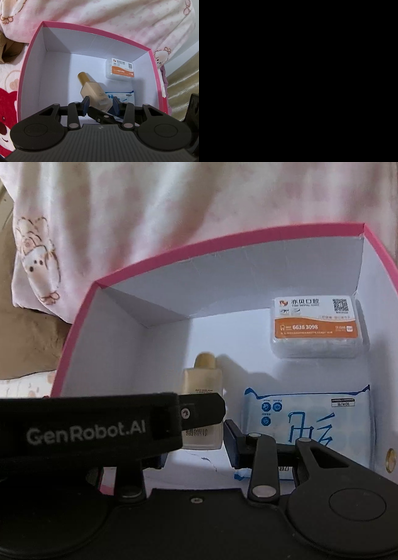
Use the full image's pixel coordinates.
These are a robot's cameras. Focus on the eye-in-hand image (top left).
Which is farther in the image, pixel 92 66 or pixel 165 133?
pixel 92 66

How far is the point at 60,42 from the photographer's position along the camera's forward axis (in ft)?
0.632

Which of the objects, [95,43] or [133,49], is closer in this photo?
[95,43]

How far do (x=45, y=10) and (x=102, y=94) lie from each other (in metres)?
0.197

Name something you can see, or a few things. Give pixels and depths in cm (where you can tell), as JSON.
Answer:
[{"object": "pink-and-white blanket", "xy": [111, 18], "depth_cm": 18.1}, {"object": "red bear-print fabric", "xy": [7, 103]}]

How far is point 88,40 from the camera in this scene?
7.77 inches

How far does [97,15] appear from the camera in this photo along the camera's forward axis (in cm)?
16.6

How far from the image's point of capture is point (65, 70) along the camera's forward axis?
0.739 feet

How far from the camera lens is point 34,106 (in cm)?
14.5

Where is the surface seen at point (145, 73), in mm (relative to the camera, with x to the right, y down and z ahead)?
(131, -10, 247)

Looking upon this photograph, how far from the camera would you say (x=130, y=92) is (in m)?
0.284

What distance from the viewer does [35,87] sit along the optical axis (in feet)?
0.499

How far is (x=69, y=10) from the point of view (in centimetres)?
14.3

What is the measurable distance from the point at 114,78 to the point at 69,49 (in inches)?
5.85

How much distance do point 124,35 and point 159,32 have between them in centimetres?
11.2

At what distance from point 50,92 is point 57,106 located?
13.0 cm

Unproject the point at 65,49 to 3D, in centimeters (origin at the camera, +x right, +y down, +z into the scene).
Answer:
(-9.1, -7.2, 22.4)

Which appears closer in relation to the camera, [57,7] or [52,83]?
[57,7]
